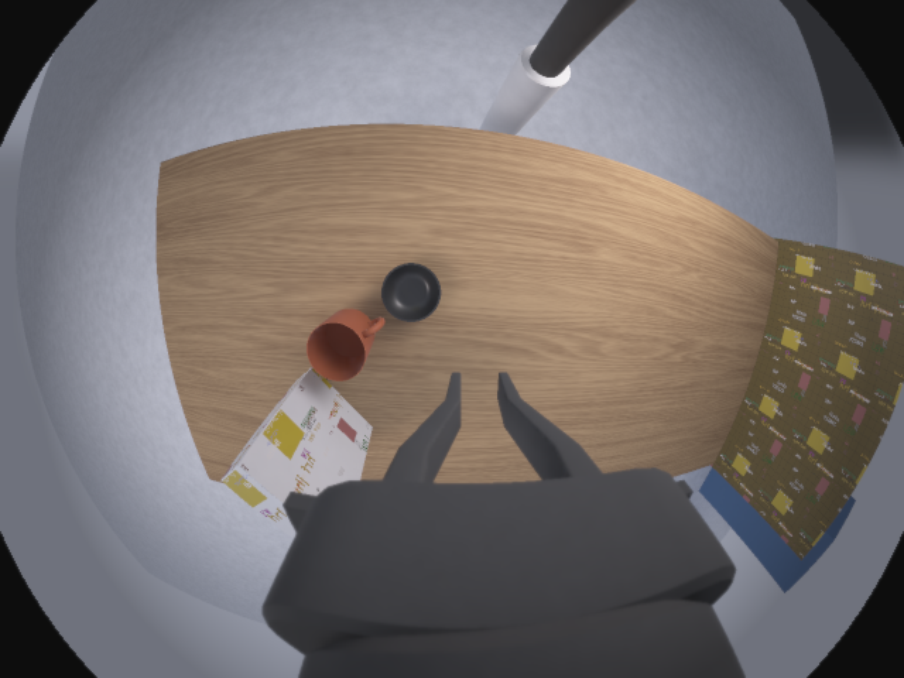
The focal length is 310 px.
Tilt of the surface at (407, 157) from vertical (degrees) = 90
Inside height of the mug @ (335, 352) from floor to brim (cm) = 8
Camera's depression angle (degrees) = 71
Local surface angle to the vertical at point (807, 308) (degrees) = 0
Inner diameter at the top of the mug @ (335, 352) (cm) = 8
